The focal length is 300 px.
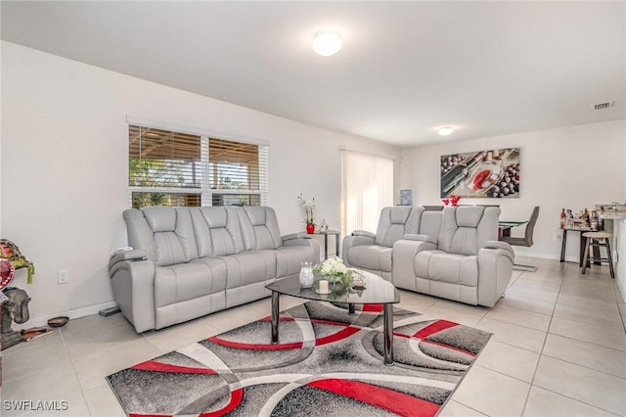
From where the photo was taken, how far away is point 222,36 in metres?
2.44

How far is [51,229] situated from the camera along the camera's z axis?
273cm

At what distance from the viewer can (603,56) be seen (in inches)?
109

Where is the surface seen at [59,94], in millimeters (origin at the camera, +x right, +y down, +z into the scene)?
(-2356, -1058, 2781)

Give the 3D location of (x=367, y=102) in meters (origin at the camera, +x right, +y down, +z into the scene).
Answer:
(0.73, -1.42, 4.02)

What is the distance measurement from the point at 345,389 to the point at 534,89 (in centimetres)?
390

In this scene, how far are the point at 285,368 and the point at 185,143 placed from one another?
112 inches

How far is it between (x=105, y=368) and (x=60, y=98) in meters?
2.43

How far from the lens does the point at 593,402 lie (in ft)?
5.37

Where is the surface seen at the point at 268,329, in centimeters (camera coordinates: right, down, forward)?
(-39, 105, 260)

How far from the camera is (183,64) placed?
9.57 feet

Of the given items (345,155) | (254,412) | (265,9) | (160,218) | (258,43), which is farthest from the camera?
(345,155)

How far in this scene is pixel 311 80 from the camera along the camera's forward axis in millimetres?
3307

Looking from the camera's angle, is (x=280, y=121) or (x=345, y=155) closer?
(x=280, y=121)

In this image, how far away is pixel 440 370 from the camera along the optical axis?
1.95 m

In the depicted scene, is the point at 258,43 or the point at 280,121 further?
the point at 280,121

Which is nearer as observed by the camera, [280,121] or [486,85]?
[486,85]

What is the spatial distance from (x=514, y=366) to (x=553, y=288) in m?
2.35

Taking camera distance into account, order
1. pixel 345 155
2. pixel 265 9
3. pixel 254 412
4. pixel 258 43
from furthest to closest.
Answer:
pixel 345 155 → pixel 258 43 → pixel 265 9 → pixel 254 412

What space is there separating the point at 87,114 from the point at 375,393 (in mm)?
3463

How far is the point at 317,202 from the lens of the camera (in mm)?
5305

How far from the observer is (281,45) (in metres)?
2.56

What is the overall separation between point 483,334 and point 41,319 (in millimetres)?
3835
